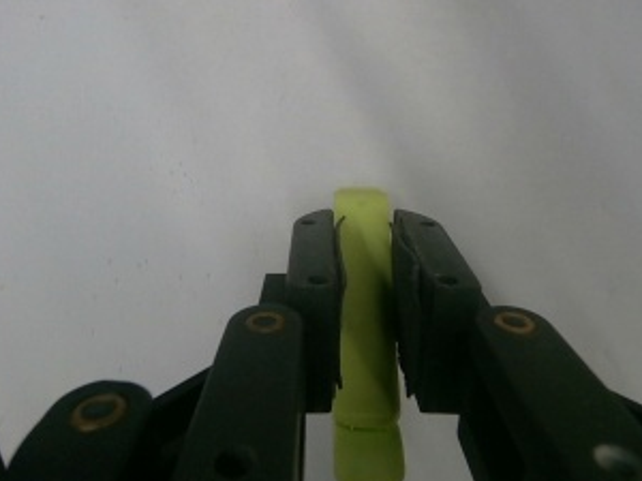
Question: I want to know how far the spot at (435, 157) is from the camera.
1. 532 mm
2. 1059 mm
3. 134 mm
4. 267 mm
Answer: 3.

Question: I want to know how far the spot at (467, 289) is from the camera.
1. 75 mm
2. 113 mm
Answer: 1.

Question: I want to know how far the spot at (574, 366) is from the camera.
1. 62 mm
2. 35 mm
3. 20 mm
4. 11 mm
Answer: 1.

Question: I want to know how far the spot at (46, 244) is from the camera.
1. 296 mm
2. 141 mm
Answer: 2.

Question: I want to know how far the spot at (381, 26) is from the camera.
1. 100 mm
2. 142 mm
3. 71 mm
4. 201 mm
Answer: 2.

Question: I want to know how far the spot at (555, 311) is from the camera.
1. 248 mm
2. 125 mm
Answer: 2.

